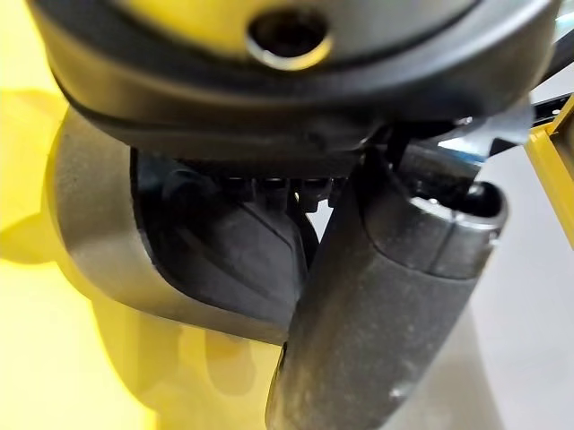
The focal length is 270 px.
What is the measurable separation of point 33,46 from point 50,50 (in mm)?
71

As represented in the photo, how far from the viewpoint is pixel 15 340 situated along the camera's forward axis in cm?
6.5

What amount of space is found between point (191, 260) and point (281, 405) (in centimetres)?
5.4

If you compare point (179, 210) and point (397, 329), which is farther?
point (179, 210)

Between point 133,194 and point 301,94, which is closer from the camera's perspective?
point 301,94

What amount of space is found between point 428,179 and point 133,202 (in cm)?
7.3

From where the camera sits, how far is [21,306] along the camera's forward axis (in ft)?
0.224

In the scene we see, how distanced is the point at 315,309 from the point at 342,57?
5.7 cm

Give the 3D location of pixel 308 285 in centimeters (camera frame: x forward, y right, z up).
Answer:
(7.7, 0.2, -1.7)

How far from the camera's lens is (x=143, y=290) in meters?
0.084

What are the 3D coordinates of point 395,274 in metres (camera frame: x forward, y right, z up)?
(0.058, 0.020, -0.010)

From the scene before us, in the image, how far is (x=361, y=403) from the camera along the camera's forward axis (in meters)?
0.071

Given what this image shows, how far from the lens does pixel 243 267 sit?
0.331 feet

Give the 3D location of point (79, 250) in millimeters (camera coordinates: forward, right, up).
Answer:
(78, -64, -7)

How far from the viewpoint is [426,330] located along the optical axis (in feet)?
0.199

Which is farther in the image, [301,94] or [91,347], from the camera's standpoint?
[91,347]

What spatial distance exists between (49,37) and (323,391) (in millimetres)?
94

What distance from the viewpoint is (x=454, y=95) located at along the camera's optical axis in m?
0.048

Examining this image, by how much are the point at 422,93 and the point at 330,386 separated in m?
0.072

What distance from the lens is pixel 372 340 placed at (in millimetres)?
65

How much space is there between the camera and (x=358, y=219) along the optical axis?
60mm
